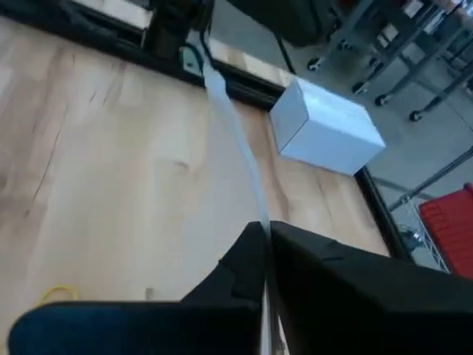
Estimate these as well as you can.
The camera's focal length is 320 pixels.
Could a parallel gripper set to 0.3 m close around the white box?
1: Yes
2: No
1: Yes
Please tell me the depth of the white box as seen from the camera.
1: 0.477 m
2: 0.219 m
1: 0.477 m
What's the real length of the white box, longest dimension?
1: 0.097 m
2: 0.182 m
2: 0.182 m
